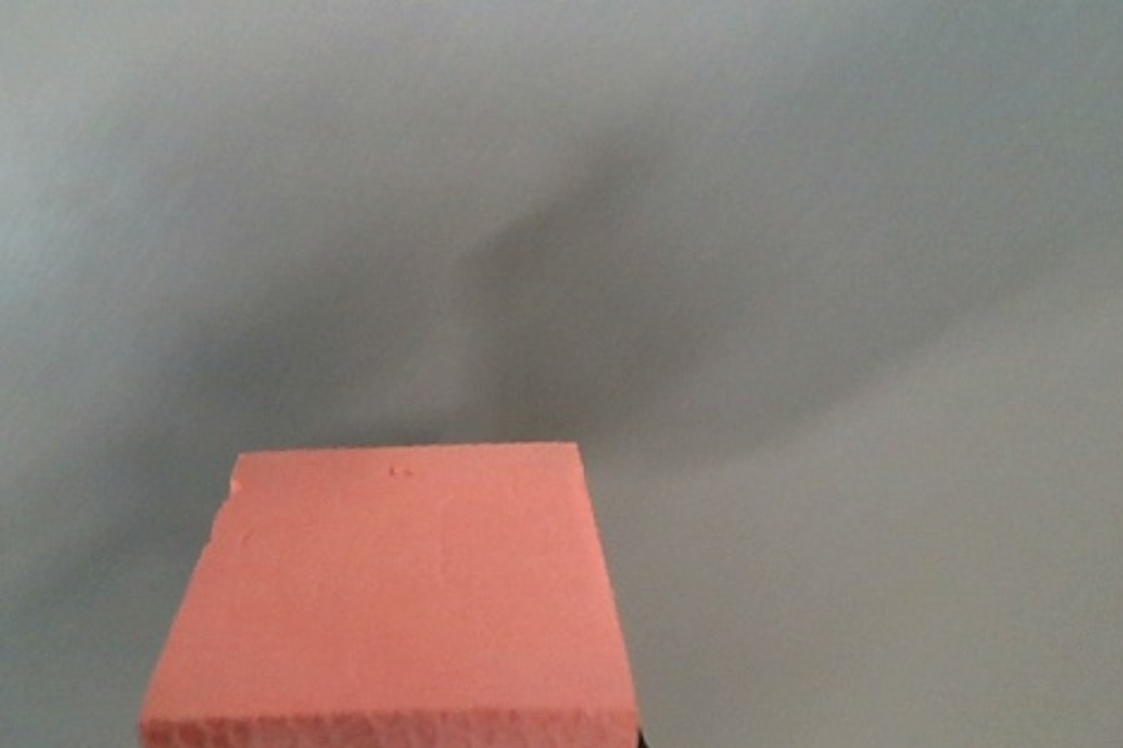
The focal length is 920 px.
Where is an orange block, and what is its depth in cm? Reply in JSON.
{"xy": [392, 720], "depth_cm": 10.8}
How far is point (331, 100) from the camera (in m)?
0.205
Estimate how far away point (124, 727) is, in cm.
28.0
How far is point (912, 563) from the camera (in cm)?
24.8
